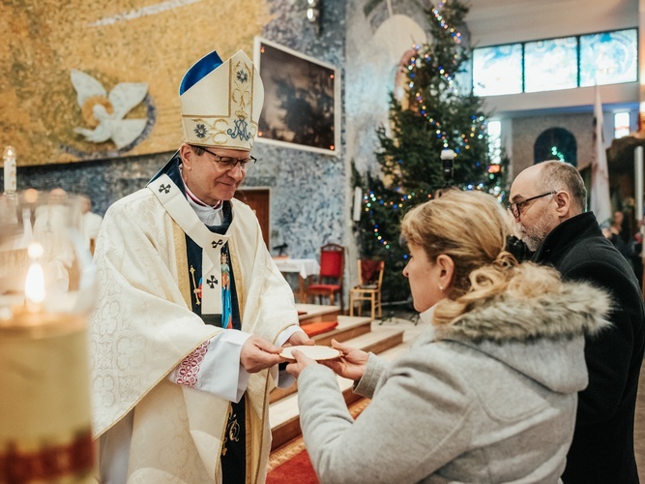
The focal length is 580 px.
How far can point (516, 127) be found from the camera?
620 inches

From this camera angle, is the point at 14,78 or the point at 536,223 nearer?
the point at 536,223

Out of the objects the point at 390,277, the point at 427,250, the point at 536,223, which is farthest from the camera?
the point at 390,277

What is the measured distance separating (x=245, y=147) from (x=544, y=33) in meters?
14.8

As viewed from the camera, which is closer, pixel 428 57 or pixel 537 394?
pixel 537 394

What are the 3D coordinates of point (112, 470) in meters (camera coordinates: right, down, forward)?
(-0.66, 0.72, 1.83)

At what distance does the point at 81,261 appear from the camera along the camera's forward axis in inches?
16.5

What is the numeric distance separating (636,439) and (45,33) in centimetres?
1132

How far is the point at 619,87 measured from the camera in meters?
13.8

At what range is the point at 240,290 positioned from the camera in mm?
2100

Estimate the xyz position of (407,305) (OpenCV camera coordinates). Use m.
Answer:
(1.52, 1.13, 10.26)

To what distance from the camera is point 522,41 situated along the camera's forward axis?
14846mm

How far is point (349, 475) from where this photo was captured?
42.1 inches

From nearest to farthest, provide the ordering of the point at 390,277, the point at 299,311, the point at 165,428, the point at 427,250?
the point at 427,250
the point at 165,428
the point at 299,311
the point at 390,277

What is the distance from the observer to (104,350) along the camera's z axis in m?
1.73

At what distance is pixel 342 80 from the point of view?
9.29m

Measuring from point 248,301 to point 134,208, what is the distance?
19.8 inches

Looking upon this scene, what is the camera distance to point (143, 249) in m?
1.80

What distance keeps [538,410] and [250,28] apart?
8.95 metres

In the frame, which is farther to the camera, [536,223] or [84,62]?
[84,62]

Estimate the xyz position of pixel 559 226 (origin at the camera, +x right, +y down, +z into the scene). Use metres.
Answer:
(0.89, -0.06, 2.13)

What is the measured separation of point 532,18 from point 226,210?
14615 millimetres

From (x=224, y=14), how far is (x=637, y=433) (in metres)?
8.11
